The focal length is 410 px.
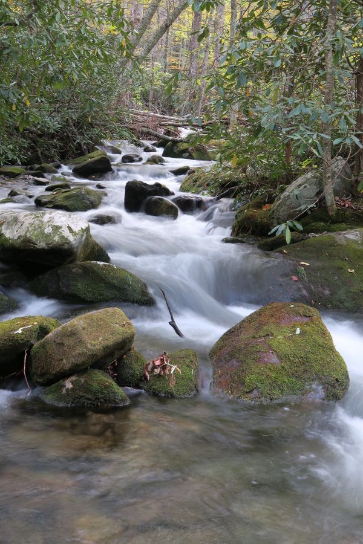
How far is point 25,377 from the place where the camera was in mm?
3504

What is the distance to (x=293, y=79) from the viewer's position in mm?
6020

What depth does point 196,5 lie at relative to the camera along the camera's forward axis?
4555 millimetres

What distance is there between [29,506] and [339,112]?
15.2 feet

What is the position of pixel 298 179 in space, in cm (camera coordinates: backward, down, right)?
(-709, -160, 203)

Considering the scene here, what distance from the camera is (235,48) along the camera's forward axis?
475cm

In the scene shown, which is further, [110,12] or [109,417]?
[110,12]

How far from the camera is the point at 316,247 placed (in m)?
6.16

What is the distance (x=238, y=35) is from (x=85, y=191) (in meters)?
5.00

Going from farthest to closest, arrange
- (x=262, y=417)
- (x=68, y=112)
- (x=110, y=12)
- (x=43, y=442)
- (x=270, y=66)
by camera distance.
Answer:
(x=68, y=112) > (x=270, y=66) > (x=110, y=12) > (x=262, y=417) > (x=43, y=442)

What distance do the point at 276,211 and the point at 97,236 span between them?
3233mm

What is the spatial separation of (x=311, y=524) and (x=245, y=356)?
1.76m

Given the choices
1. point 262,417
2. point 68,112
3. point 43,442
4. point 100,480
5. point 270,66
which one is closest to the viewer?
point 100,480

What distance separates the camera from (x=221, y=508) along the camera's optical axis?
2.08 meters

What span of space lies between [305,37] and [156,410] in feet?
17.6

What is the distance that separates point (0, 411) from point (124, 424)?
1003mm

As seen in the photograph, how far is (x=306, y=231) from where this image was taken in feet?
22.2

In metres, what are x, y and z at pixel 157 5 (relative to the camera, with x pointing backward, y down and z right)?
(-11.29, -7.36, -0.66)

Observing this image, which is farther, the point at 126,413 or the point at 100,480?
the point at 126,413

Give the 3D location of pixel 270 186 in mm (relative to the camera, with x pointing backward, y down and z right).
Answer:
(-7957, -1666, 1737)

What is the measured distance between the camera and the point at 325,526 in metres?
2.04

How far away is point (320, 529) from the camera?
2012 mm

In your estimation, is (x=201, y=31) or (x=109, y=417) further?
(x=201, y=31)
